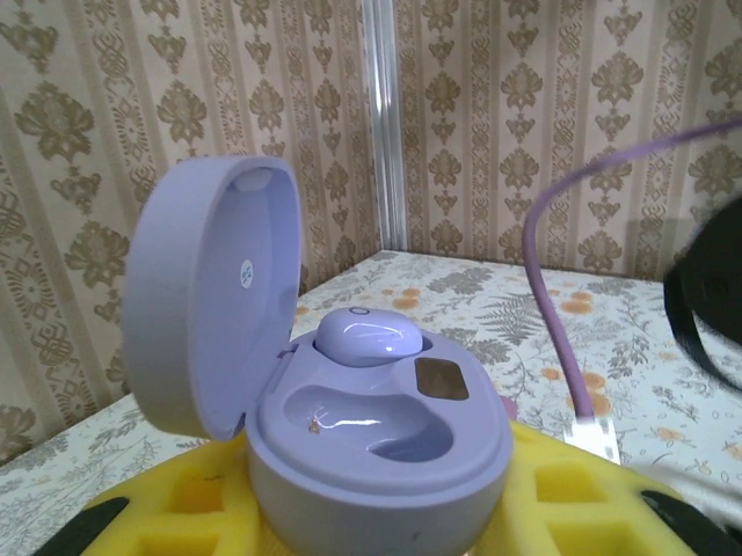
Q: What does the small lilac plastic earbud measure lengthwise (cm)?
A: 2.1
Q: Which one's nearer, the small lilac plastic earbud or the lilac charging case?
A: lilac charging case
